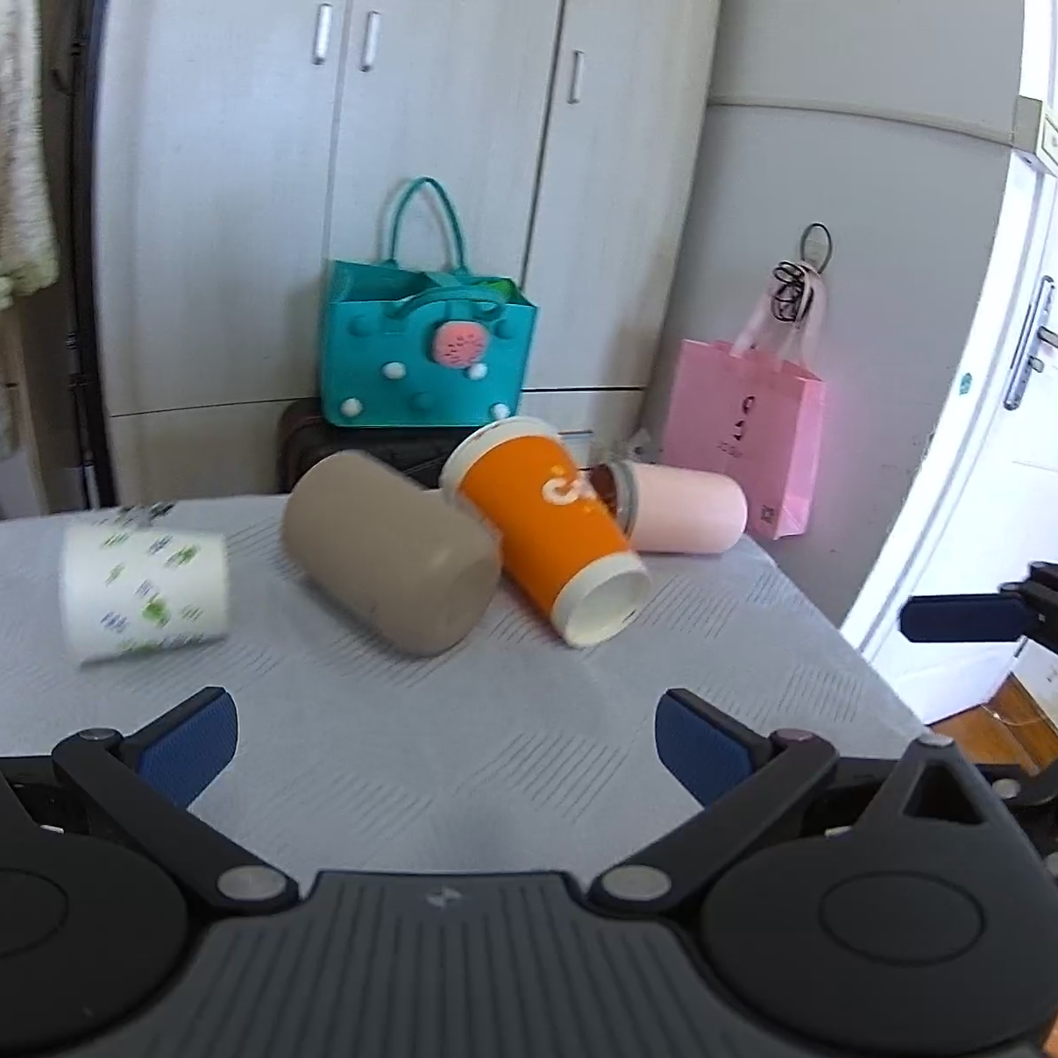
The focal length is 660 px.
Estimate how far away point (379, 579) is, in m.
0.312
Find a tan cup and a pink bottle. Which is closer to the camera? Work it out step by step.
Tan cup: at (414, 567), depth ≈ 30.5 cm
Pink bottle: at (667, 508), depth ≈ 42.5 cm
Depths: 30.5 < 42.5
Answer: tan cup
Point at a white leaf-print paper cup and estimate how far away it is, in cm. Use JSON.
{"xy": [136, 591], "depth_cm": 27.8}
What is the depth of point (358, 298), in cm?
88.9
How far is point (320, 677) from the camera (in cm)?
31.7
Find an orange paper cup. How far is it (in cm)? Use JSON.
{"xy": [570, 556], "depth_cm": 34.3}
